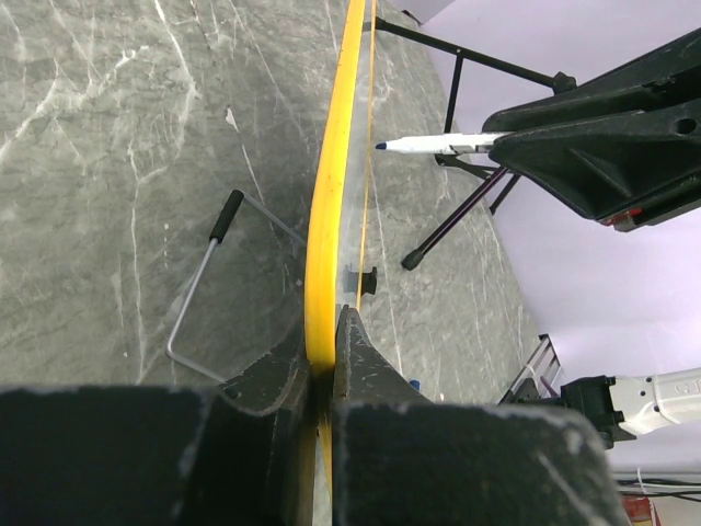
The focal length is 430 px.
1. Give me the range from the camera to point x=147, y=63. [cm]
33.7 cm
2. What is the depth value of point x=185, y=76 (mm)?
363 mm
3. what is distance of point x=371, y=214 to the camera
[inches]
20.5 in
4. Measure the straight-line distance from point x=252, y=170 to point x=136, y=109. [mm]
106 mm
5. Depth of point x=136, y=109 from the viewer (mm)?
317 mm
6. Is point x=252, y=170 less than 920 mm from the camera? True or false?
true
